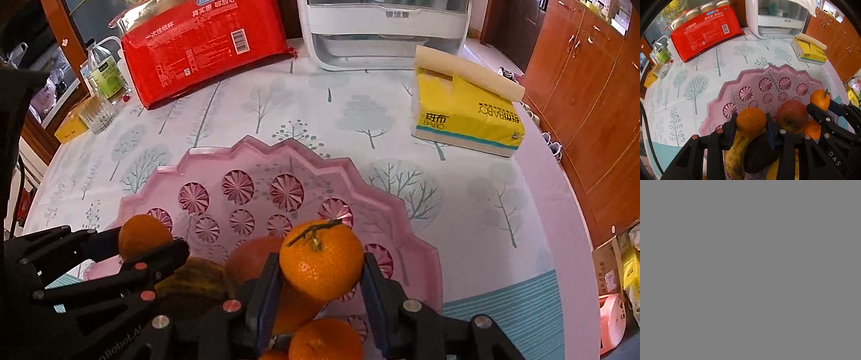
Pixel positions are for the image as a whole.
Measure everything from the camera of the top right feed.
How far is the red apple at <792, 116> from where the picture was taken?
12.6 cm.
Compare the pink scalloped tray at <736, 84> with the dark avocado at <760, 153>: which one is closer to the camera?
The dark avocado.
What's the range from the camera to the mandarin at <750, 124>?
8.8 cm.
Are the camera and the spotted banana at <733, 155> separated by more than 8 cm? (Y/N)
Y.
